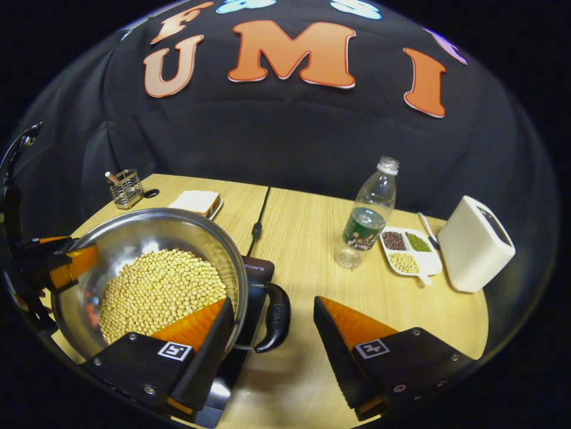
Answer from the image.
How much distance separates the camera from the surface at <223, 176> (metres)? Number only.
0.632
Depth-wise, which is further back, the surface at <347, 286> or the surface at <395, 173>?
surface at <347, 286>
How far does the surface at <349, 302> lie from the point of view of this shot (metres)? Number only.
0.277
Can you tell how far the surface at <356, 177> is from the camera (metres)? Number only.
0.580
depth of the surface at <308, 145>
(in metres) Number only.
0.544
Determine the distance from the surface at <395, 173> to the surface at <223, 176>. (in metres) Number only.
0.552
Distance from the surface at <220, 155> to the surface at <349, 302> (metres)? Number only.
0.586
Give the depth of the surface at <220, 155> relative to the camera. (in metres) Number only.
0.574
